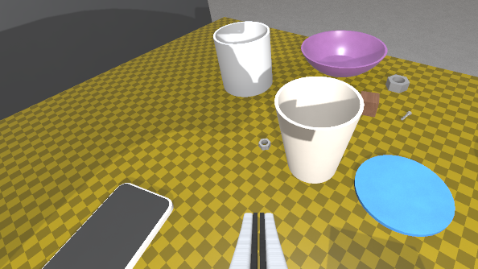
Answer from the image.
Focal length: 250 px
### Would the jaws have to travel up or down in the wrist-cam image to be aimed directly at the mug at (245,59)?
up

### The cube at (370,103) closer than 0.1 meters to the fingertips?
Nope.

### how far in front of the tool tip is the nut at (397,86), along the approach
In meters, please. Round it. Leave out the unit.
0.27

